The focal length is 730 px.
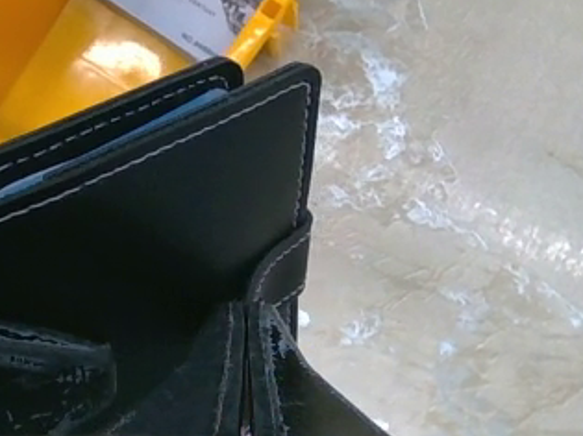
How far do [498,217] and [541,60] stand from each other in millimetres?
83

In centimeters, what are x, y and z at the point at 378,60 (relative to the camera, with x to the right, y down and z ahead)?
(4.4, -8.1, 37.9)

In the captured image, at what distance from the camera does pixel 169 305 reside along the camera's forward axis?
14.1cm

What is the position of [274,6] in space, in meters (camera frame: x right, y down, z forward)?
(-0.007, -0.087, 0.301)

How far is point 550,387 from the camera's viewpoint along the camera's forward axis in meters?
0.382

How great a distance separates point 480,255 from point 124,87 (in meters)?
0.204

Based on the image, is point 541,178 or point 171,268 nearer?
point 171,268

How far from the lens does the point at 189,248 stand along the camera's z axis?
0.137 meters

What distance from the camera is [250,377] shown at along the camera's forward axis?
0.104 meters

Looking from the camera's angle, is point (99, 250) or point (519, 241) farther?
point (519, 241)

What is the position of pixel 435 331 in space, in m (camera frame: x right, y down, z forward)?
(0.075, 0.059, 0.382)

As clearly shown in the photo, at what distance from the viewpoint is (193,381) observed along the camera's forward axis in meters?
0.100

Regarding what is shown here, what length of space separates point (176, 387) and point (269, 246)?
63 mm

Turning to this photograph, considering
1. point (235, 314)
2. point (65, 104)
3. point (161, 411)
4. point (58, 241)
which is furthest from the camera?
point (65, 104)

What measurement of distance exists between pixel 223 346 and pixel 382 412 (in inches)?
11.24

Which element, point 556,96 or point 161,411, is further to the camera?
point 556,96

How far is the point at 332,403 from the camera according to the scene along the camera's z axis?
3.61 inches

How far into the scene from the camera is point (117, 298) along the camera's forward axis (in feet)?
0.425

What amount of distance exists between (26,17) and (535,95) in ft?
0.840

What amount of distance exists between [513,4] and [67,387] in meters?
0.326

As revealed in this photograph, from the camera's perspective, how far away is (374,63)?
0.379 m

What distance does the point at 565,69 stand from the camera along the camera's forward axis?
1.241ft

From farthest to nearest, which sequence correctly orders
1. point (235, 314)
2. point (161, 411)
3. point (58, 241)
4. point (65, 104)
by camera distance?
point (65, 104) → point (235, 314) → point (58, 241) → point (161, 411)
